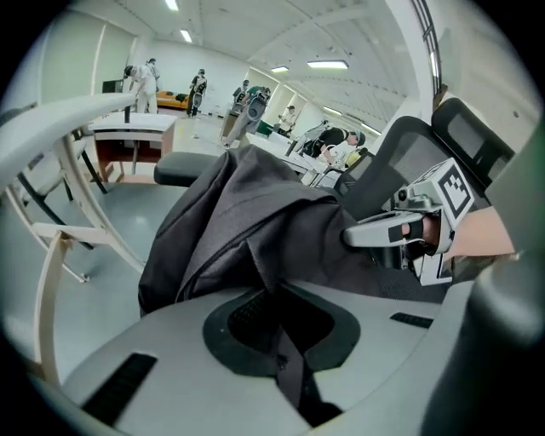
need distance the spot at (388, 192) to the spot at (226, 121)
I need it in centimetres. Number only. 323.4
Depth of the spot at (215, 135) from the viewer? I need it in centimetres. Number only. 270.2
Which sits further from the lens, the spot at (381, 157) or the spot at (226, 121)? spot at (226, 121)
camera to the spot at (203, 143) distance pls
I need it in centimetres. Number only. 219.2
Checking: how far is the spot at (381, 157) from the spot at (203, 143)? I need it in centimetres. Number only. 287.5
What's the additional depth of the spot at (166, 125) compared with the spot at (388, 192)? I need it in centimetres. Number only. 37.4
